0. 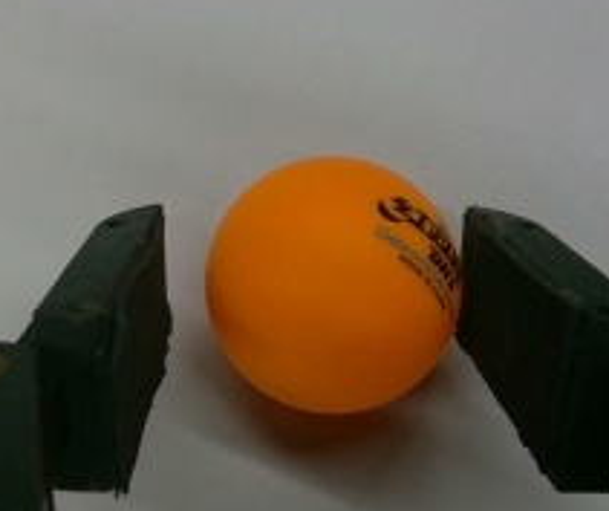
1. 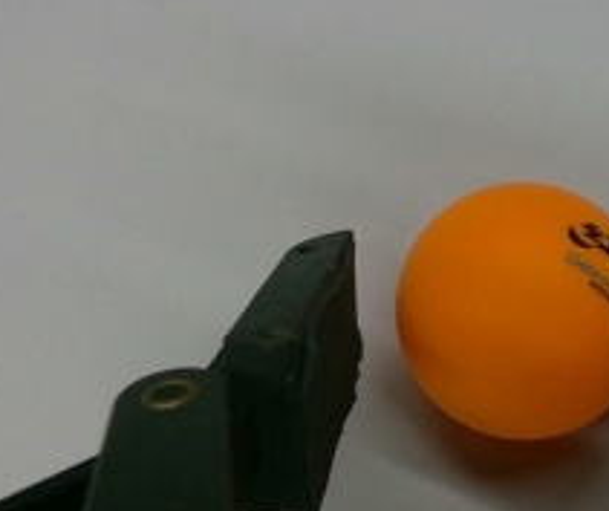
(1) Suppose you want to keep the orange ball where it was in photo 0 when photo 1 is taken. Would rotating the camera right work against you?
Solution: no
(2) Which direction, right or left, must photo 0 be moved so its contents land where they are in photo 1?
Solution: right
